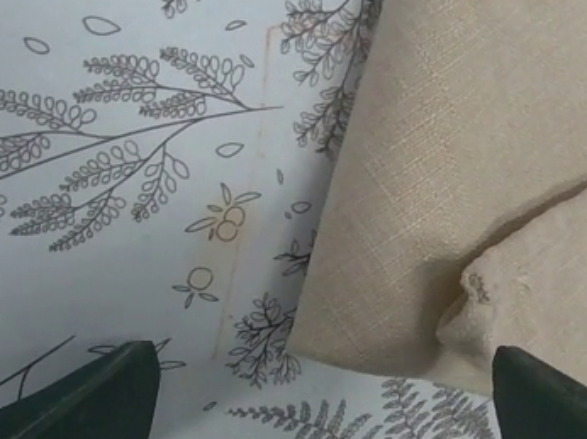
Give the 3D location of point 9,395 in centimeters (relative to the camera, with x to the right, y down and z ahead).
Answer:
(-5.9, 3.7, 13.9)

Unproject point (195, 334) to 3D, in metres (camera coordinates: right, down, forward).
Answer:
(-0.023, 0.027, 0.157)

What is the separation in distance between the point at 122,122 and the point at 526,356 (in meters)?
0.096

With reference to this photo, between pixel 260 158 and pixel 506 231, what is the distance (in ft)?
0.223

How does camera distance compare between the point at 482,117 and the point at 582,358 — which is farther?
the point at 582,358

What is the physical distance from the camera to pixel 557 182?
202 millimetres

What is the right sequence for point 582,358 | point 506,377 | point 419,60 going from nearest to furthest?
point 506,377 → point 419,60 → point 582,358

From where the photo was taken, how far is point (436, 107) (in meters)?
0.156

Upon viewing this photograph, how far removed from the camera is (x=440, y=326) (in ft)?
0.506

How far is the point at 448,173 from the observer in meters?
0.157

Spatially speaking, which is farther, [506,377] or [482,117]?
[482,117]

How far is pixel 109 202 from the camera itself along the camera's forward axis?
0.144 m

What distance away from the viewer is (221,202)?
15.6 cm

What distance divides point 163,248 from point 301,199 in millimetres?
36

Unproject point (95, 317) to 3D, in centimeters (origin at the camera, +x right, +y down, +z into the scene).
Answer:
(-4.3, 2.2, 14.6)

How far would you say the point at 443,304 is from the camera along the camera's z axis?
0.515ft

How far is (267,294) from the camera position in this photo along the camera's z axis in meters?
0.164

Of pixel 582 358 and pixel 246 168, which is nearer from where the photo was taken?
pixel 246 168

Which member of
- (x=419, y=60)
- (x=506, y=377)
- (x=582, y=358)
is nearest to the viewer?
(x=506, y=377)

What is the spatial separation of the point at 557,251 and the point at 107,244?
0.392 feet

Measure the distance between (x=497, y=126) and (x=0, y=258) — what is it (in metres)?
0.122

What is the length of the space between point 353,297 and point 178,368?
0.147 ft

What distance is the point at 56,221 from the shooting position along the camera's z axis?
13.9 cm
